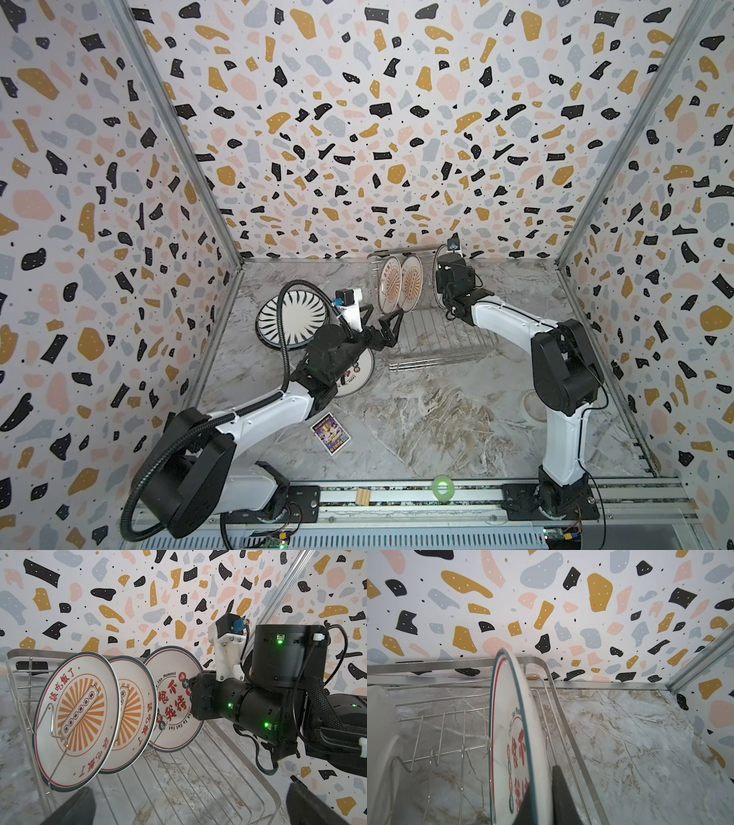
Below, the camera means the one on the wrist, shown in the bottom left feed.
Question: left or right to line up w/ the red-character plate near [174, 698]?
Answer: left

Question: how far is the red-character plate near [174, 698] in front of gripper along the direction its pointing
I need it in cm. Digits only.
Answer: 28.6

